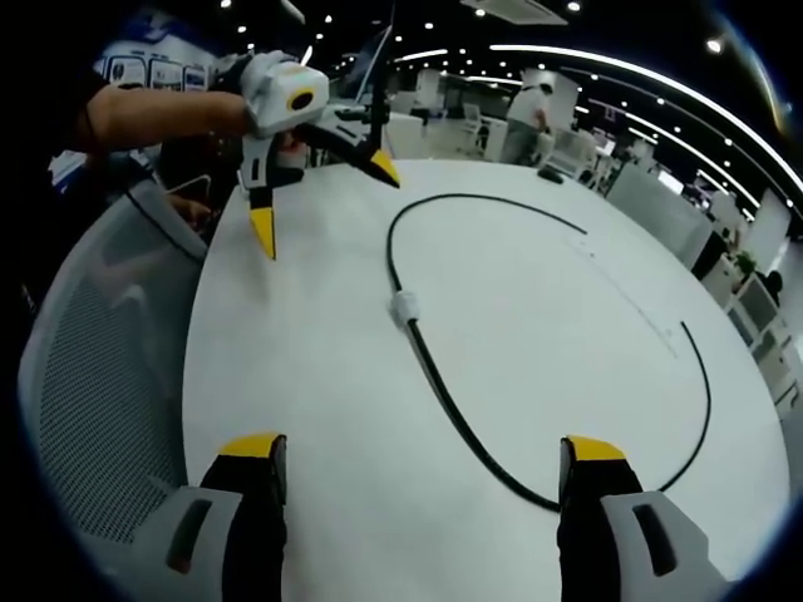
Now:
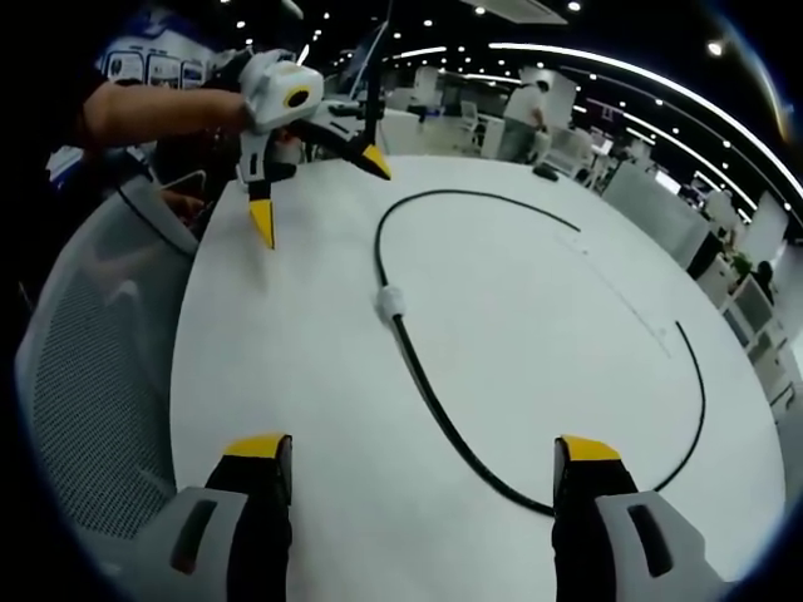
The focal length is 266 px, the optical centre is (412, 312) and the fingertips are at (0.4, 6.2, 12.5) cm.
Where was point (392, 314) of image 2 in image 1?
[407, 318]
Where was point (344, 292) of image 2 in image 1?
[357, 298]
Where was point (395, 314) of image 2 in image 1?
[410, 318]
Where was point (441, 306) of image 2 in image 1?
[454, 310]
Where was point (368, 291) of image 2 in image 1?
[381, 296]
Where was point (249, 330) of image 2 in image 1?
[258, 336]
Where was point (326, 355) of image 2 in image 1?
[340, 360]
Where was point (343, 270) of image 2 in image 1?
[354, 275]
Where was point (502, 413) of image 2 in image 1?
[514, 414]
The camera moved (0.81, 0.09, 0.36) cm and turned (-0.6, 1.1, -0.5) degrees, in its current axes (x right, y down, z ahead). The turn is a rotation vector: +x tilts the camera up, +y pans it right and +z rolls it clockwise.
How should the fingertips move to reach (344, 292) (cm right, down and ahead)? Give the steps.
In image 1: (357, 298)
Lens distortion: small
Corrected for the turn = (357, 298) rotated by (0.6, -1.1, 0.5) degrees = (352, 295)
Shift in x = 352 - 344 = 8 px, too small to triangulate
Depth: about 25.9 cm
Right of the camera: about -6.8 cm
Down from the camera: about -1.9 cm
Offset = (right, down, depth) - fingertips = (-6.8, -1.9, 25.9) - (0.4, 6.2, 12.5) = (-7.2, -8.1, 13.4) cm
Between the fingers? no
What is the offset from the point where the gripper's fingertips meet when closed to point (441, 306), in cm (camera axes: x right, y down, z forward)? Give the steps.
In image 1: (454, 310)
Lens distortion: small
Corrected for the turn = (454, 310) rotated by (0.6, -1.1, 0.5) degrees = (449, 308)
Shift in x = 449 - 441 = 8 px, too small to triangulate
Depth: about 26.2 cm
Right of the camera = (x - centre x) * depth / focal length = (441 - 412) * 26.2 / 266 = 2.9 cm
Down from the camera = (y - centre y) * depth / focal length = (306 - 312) * 26.2 / 266 = -0.6 cm
Offset = (right, down, depth) - fingertips = (2.9, -0.6, 26.2) - (0.4, 6.2, 12.5) = (2.5, -6.8, 13.7) cm
Between the fingers? no
